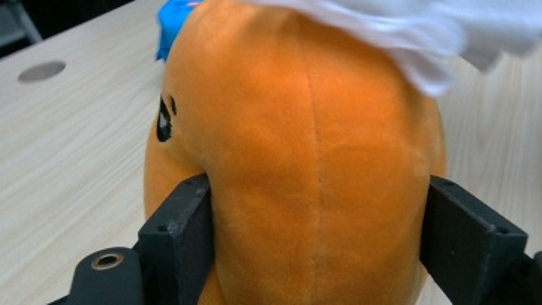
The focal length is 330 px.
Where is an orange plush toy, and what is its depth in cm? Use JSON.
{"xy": [298, 115], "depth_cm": 6.9}
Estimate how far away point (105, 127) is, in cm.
27.9
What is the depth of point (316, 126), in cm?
6.9
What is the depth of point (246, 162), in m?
0.072
